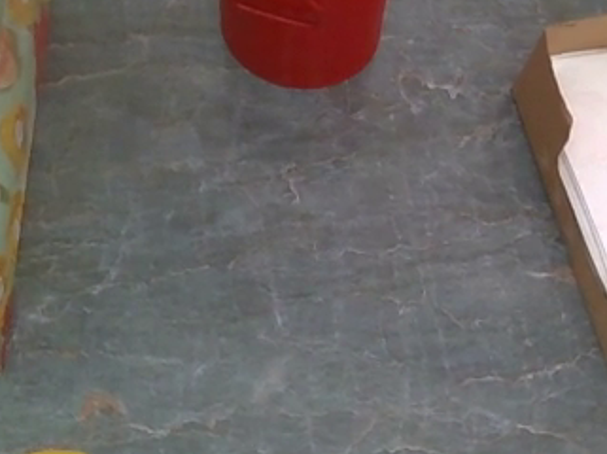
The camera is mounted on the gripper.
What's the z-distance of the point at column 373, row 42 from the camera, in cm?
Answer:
41.0 cm
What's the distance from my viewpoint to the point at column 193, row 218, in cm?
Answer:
38.3 cm
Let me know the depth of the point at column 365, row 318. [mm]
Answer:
367 mm
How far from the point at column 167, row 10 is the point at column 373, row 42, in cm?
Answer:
11.9 cm
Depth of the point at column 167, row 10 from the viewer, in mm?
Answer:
432 mm
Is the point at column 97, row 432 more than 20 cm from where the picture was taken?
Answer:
Yes
